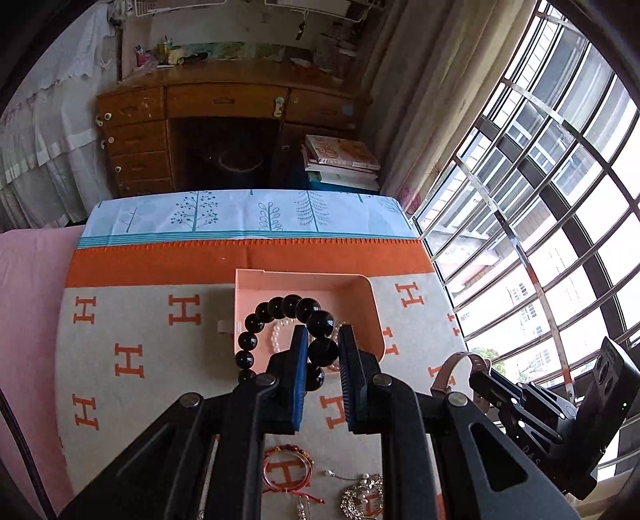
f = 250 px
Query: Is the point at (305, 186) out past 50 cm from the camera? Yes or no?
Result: Yes.
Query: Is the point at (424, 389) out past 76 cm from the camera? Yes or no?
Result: No.
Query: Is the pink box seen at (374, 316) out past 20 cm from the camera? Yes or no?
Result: Yes.
